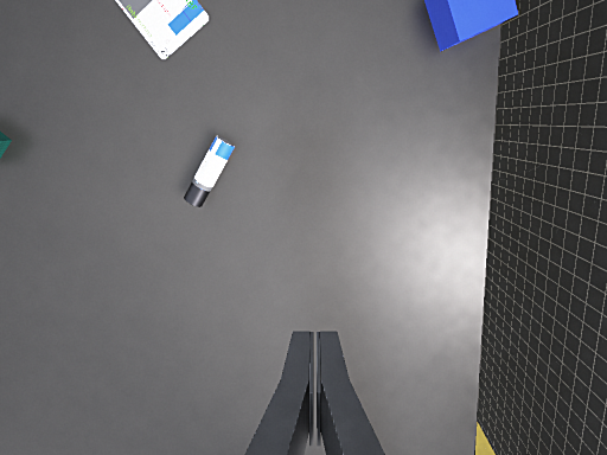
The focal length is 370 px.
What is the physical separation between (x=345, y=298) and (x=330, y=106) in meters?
0.19

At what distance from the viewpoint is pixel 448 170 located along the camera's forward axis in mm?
338

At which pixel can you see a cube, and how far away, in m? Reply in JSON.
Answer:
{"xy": [466, 18], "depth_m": 0.265}

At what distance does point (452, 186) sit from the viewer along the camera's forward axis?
0.34 metres

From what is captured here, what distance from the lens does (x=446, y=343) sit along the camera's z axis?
388mm

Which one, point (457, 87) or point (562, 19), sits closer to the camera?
point (457, 87)

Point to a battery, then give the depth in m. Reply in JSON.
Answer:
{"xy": [209, 172], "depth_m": 0.325}

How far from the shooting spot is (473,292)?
1.218 ft

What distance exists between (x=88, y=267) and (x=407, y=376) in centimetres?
35.5

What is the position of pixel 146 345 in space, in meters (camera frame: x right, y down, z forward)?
(-0.170, 0.128, 0.398)

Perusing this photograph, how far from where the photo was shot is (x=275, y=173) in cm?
34.2

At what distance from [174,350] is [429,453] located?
318 mm

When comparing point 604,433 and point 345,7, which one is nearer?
point 345,7

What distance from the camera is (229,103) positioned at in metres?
0.33

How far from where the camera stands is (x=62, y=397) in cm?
42.0

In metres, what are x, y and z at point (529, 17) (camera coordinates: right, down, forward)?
(0.390, -0.363, 0.633)

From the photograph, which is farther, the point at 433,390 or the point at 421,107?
the point at 433,390

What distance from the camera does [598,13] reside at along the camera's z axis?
0.48m

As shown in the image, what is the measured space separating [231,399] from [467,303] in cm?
27.8
